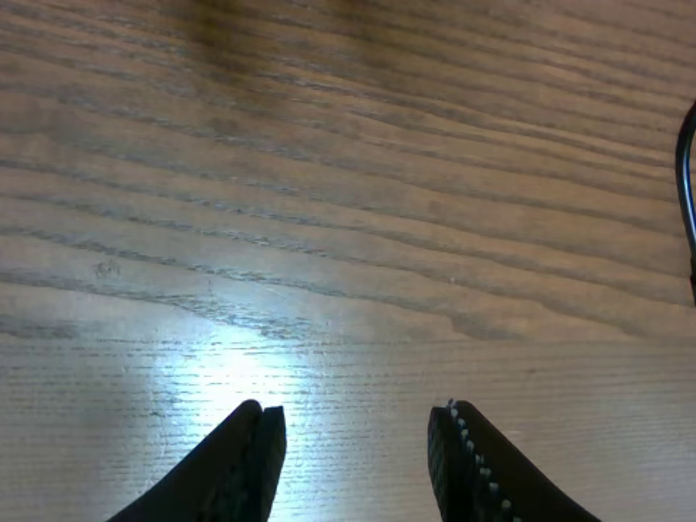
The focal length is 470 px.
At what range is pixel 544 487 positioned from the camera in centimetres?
6.1

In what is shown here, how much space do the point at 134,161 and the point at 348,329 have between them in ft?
0.328

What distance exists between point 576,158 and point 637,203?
4.1cm

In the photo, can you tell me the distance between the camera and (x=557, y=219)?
196 mm

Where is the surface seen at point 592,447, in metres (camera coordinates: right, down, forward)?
(0.134, 0.102, 0.253)

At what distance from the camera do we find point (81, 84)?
14.2 cm

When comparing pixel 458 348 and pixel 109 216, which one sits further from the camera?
pixel 458 348

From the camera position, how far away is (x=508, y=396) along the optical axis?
225 millimetres

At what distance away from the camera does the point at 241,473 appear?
0.247 feet

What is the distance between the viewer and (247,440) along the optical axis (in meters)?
0.078

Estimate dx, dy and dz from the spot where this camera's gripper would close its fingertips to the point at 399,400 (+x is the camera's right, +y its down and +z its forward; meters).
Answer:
(0.022, 0.029, 0.116)

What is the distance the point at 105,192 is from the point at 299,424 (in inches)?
4.73

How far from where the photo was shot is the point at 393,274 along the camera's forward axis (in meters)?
0.188

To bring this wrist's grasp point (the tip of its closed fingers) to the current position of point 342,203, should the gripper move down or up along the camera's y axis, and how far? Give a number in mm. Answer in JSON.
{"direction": "up", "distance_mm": 55}

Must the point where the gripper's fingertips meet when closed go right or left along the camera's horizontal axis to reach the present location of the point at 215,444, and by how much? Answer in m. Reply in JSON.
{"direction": "left", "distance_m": 0.022}

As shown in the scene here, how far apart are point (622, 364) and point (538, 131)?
0.135 meters

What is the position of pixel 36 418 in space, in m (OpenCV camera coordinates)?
(-0.116, 0.059, 0.176)

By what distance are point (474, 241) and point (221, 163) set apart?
103 millimetres

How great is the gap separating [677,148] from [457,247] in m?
0.105

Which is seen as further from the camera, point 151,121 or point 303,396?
point 303,396

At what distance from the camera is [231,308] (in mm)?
178

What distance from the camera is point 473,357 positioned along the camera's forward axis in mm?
212

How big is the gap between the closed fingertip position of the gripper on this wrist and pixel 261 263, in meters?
0.092

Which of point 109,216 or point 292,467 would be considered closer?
point 109,216

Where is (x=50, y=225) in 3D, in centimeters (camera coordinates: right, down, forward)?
(-9.7, -1.2, 15.4)

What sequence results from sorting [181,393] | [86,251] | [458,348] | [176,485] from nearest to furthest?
[176,485] < [86,251] < [181,393] < [458,348]

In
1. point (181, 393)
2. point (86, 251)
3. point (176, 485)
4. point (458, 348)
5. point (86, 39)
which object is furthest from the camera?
point (458, 348)
